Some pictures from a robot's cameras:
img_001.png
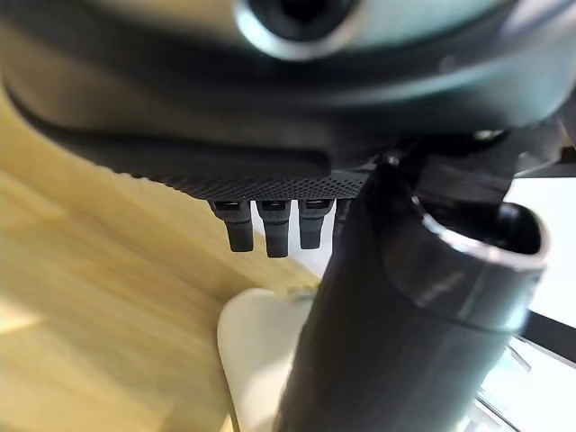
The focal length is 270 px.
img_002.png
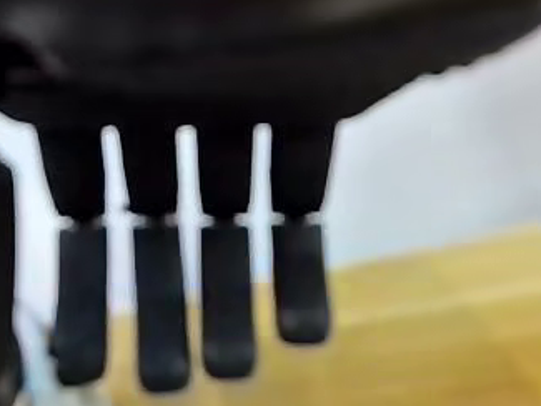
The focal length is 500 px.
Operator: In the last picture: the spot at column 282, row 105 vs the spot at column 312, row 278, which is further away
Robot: the spot at column 312, row 278
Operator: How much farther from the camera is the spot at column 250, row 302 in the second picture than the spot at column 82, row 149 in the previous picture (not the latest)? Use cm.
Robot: 6.0 cm
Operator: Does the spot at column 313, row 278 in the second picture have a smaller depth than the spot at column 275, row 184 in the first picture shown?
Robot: no
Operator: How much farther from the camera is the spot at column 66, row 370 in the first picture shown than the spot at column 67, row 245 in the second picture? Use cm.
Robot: 5.2 cm
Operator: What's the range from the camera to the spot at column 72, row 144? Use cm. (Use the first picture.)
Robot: roughly 5.7 cm
